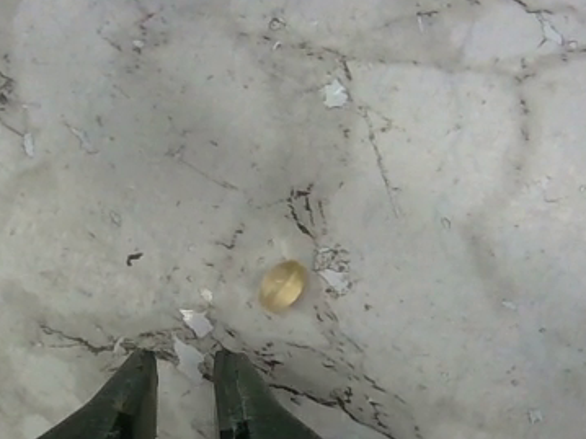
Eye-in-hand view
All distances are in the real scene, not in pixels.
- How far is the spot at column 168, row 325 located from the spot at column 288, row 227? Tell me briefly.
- About 0.041m apart.
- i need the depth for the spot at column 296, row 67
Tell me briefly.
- Estimated at 0.165m.
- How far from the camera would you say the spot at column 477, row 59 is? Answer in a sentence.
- It's 0.161m away.
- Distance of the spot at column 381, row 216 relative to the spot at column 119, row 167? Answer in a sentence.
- That's roughly 0.069m.
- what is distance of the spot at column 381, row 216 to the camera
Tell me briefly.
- Looks like 0.163m.
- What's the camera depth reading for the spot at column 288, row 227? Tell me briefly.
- About 0.166m.
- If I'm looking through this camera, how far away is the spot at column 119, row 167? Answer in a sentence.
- It's roughly 0.169m from the lens.
